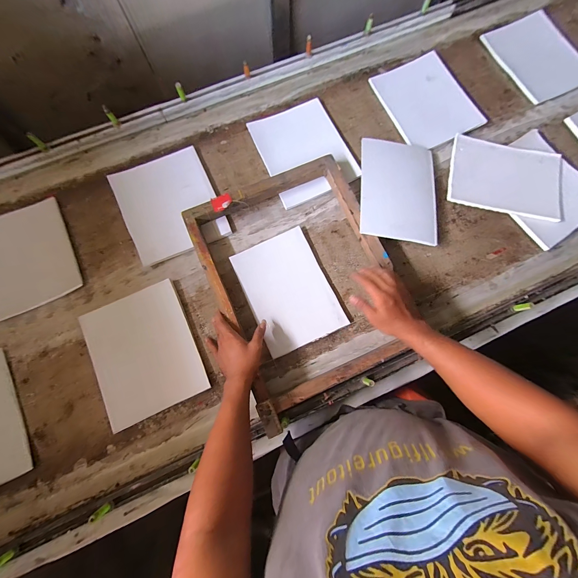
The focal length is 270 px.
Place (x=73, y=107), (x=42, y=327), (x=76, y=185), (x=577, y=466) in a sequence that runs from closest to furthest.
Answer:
(x=577, y=466) → (x=42, y=327) → (x=76, y=185) → (x=73, y=107)

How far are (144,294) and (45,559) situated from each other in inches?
21.29

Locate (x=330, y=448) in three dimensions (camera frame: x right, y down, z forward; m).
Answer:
(0.065, 0.247, 0.417)

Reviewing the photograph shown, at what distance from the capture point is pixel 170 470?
0.540 meters

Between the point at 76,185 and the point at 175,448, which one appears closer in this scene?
the point at 175,448

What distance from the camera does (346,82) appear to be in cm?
76.5

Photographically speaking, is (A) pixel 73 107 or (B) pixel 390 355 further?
(A) pixel 73 107

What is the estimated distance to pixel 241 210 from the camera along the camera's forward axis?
691 mm

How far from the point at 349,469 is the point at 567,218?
776 millimetres

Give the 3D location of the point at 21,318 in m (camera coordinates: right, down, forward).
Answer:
(-0.609, 0.067, 0.612)

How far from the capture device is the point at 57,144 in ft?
2.177

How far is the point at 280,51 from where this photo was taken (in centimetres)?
99.9

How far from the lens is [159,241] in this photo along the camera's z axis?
659 millimetres

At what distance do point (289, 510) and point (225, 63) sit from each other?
131.1 cm

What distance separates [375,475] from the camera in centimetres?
31.9

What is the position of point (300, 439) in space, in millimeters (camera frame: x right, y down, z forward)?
(25, 325, 582)

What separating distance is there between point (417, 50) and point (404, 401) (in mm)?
959

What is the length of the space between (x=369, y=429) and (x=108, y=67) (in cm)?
126.4

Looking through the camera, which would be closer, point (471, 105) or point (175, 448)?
point (175, 448)

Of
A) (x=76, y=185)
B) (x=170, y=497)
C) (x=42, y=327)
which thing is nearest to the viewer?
(x=170, y=497)

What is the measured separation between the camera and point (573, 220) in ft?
2.098

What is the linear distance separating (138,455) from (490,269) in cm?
89.9

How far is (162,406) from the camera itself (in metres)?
0.582
